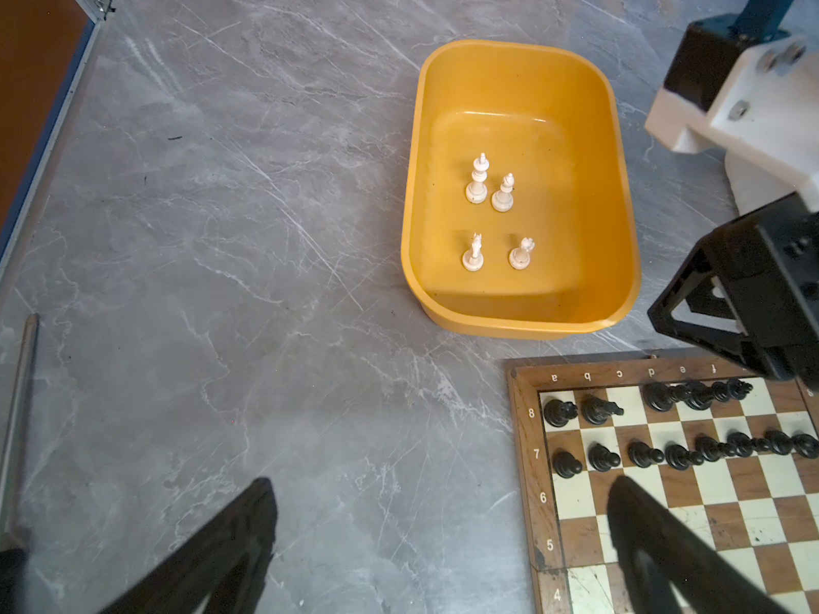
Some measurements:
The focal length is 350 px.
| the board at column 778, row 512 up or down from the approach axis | Down |
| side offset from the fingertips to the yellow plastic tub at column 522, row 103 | Right 8.3 cm |
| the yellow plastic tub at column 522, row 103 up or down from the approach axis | Up |
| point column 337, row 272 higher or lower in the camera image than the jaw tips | Higher |
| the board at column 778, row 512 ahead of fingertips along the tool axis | 8.6 cm |
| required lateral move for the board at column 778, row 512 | Right |
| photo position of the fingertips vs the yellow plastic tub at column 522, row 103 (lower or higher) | Lower |
